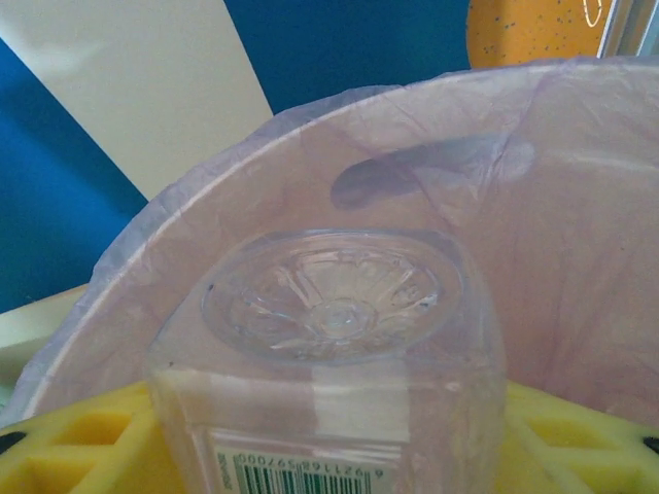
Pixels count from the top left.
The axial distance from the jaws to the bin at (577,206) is 100mm.
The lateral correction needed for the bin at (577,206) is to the right.
